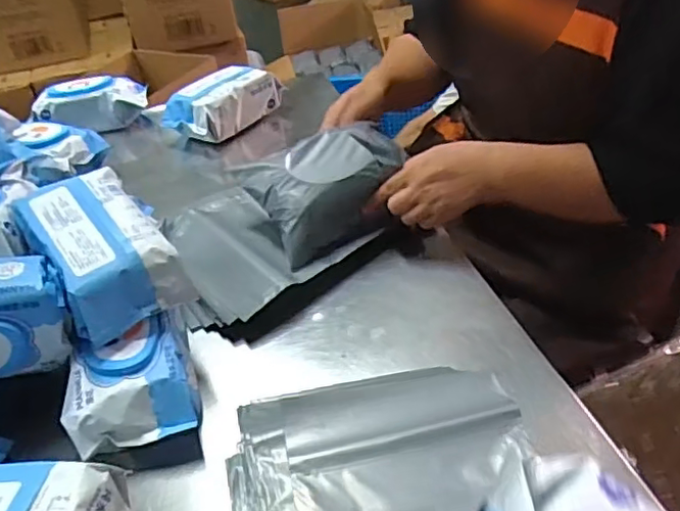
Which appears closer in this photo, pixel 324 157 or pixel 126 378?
pixel 126 378

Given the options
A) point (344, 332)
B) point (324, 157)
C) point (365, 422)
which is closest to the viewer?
point (365, 422)

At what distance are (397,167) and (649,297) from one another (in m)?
0.374

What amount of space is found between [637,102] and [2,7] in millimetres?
1861

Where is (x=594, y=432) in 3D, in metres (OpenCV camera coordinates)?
(0.213, 0.148, 0.519)

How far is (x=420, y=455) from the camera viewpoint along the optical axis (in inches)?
18.02

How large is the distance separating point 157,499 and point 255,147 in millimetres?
622

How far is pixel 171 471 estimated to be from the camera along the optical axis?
1.777 feet

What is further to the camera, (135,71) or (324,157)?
(135,71)

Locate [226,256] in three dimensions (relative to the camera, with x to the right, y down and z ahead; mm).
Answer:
(-132, 1, 719)

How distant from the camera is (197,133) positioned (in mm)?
955

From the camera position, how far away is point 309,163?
70.7 cm

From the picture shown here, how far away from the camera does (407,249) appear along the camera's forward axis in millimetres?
755

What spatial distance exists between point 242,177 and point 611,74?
42.8 centimetres

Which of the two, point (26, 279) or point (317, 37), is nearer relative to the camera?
point (26, 279)

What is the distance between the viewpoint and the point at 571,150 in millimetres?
646

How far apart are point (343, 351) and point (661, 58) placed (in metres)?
0.453

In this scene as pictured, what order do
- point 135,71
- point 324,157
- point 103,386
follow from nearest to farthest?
point 103,386 < point 324,157 < point 135,71

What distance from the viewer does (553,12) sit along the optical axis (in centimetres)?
72.2

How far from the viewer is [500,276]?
0.826 metres

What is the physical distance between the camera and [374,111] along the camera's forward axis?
2.558ft

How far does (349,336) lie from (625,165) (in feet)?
1.226

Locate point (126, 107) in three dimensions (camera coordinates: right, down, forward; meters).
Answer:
(-0.363, -0.250, 1.053)
